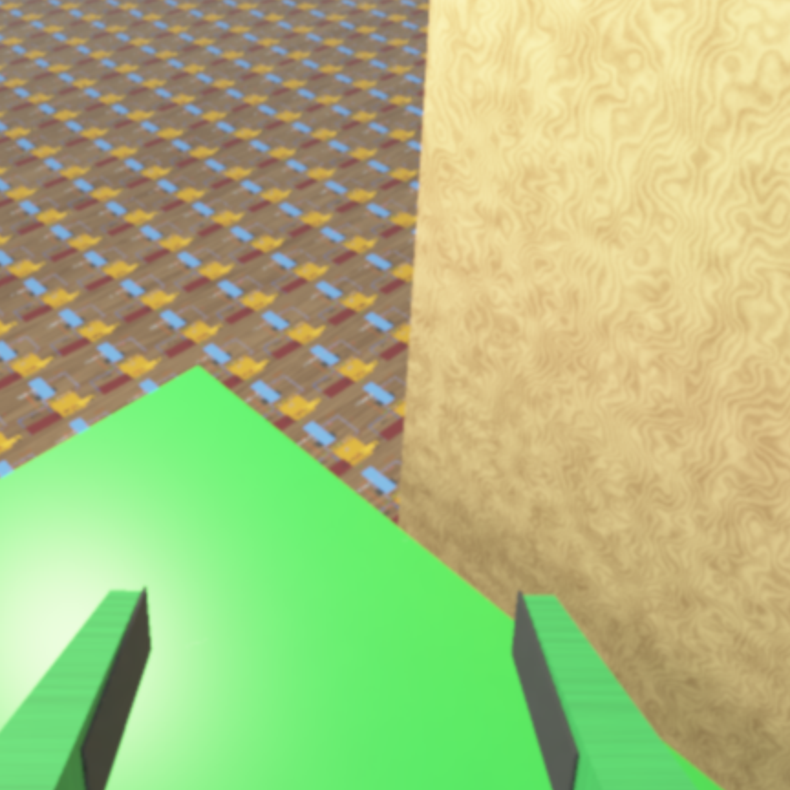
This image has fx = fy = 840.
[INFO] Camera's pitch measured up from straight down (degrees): 46
